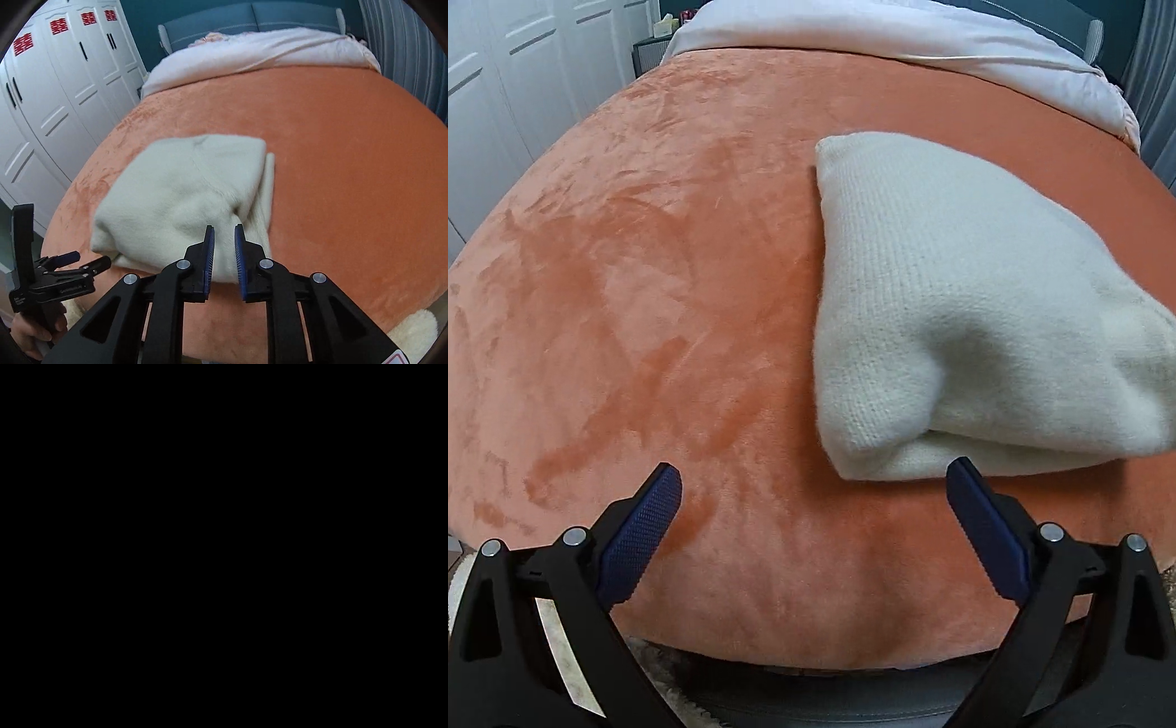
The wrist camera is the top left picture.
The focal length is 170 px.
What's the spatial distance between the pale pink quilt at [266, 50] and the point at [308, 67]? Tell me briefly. About 10.5 in apart.
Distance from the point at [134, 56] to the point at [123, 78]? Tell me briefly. roughly 16.8 in
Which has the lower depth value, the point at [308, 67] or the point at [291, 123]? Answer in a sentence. I'd say the point at [291, 123].
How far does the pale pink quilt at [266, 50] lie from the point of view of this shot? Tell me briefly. About 28.8 in from the camera.
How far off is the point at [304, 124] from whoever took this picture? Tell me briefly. Looks like 14.1 in.
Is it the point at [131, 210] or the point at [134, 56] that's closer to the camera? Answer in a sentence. The closer one is the point at [131, 210].
